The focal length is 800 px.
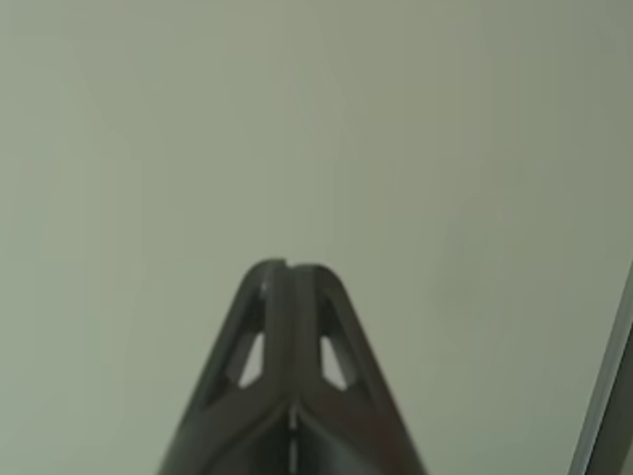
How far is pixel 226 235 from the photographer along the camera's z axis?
70.6 centimetres

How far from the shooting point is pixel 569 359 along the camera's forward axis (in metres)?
0.840

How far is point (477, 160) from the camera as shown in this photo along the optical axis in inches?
27.72

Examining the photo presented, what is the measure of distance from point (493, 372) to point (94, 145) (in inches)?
18.43

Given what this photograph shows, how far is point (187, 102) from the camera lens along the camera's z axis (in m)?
0.638

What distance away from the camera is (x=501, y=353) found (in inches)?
32.39

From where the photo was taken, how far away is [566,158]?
71.6 cm

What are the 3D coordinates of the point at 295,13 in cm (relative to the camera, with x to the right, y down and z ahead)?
(-1.6, -17.6, 61.6)

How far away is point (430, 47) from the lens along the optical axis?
0.646 meters

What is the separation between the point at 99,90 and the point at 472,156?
1.068 feet

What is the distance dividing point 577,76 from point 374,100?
6.81 inches

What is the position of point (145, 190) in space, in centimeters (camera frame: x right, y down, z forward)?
(-14.7, -4.0, 67.1)

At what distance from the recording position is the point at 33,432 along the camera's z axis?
2.554 ft

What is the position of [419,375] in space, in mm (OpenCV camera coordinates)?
(106, 143, 824)

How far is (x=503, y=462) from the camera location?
90.6 cm
